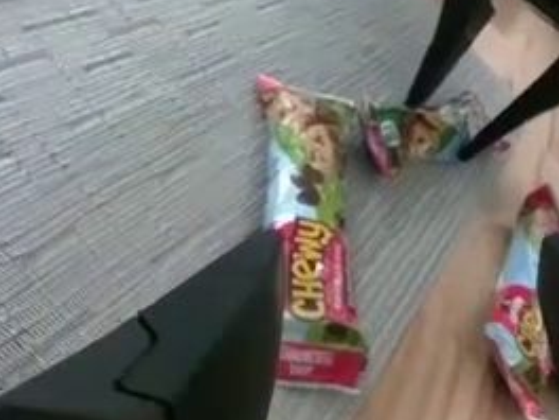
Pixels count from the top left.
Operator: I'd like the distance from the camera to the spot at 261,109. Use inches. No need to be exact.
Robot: ~11 in.
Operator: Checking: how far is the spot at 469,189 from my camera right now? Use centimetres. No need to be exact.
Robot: ~34 cm.
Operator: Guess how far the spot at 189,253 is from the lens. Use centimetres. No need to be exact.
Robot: ~22 cm.
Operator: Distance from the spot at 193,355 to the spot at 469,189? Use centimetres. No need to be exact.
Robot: ~29 cm.
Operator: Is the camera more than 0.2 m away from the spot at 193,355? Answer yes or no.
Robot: No.
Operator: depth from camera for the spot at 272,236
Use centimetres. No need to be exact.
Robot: ~11 cm.
